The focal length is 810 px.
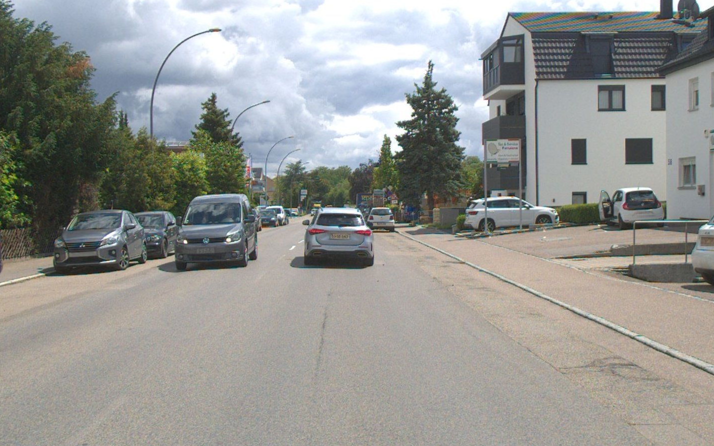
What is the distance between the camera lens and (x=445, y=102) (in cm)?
6438

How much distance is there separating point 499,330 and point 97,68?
20.4 meters

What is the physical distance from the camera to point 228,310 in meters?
11.7

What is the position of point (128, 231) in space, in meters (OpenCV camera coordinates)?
(-5.88, 0.21, 20.74)

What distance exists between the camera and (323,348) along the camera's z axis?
29.0 feet

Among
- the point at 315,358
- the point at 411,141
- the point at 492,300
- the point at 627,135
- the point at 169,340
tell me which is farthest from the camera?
the point at 411,141

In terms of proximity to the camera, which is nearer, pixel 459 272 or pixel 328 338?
pixel 328 338

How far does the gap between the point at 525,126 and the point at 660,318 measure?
3707 cm

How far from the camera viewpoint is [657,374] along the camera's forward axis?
746cm

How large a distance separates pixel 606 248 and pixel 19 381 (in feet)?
64.8

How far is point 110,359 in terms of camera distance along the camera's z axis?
26.9ft

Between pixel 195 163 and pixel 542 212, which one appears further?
pixel 195 163

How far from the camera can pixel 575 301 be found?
12966 mm

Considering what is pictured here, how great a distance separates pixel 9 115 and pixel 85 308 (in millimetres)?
15293

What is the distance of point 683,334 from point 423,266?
1126cm

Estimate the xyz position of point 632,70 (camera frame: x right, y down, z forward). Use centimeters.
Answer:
(1519, -800, 4442)

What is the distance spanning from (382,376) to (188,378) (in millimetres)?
1753

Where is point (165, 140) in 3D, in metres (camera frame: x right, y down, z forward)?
(-9.69, -3.98, 40.69)

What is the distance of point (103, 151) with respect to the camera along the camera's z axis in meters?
26.3

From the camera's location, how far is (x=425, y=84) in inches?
2600

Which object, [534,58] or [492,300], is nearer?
[492,300]

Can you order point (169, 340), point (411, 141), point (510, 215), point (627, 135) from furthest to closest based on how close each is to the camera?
point (411, 141)
point (627, 135)
point (510, 215)
point (169, 340)

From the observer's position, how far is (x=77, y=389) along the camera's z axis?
6.81 meters
